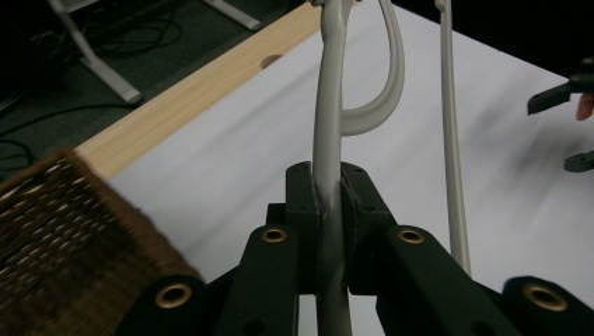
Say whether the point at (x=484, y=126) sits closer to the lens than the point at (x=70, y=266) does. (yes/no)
no
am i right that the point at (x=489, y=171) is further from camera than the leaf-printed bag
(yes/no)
I don't see the leaf-printed bag anywhere in the frame.
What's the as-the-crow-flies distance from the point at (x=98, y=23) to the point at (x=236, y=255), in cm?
Measured point to point, the point at (x=98, y=23) and the point at (x=236, y=255) are 192.0 centimetres apart.
